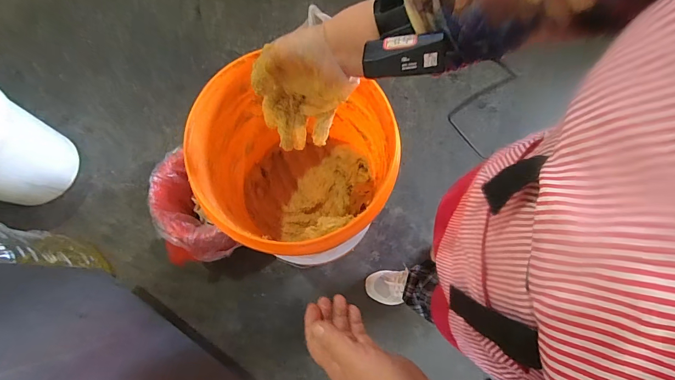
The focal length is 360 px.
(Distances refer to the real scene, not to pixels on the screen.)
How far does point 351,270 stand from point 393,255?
0.147 metres

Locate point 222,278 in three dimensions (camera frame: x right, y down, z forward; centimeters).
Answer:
(-37.2, 28.5, 115.9)

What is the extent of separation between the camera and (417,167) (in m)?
1.258

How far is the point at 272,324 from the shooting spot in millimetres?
1118

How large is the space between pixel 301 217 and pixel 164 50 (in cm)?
93.2

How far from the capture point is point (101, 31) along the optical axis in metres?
1.303

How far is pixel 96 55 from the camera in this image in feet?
4.274

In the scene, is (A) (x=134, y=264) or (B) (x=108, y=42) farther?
(B) (x=108, y=42)

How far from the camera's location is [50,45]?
139.8 centimetres

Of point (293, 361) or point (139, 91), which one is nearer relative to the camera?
point (293, 361)

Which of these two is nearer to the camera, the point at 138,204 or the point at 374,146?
the point at 374,146

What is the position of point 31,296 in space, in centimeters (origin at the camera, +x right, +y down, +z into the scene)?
(-56.3, 19.5, 65.8)

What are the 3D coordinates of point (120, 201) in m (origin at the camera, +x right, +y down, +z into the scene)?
(-0.731, 0.040, 1.205)

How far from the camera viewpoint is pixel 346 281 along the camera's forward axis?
1.148 m

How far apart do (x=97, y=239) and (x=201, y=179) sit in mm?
875

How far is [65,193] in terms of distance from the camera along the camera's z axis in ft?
3.926

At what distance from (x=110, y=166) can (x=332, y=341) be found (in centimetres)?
122.4

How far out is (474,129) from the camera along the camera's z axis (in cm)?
126.2

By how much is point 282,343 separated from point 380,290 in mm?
341

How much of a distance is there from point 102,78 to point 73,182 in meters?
0.392

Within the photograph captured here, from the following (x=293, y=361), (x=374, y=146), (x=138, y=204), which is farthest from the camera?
(x=138, y=204)

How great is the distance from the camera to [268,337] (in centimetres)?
110.8

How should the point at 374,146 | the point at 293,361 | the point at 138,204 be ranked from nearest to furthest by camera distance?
the point at 374,146 < the point at 293,361 < the point at 138,204
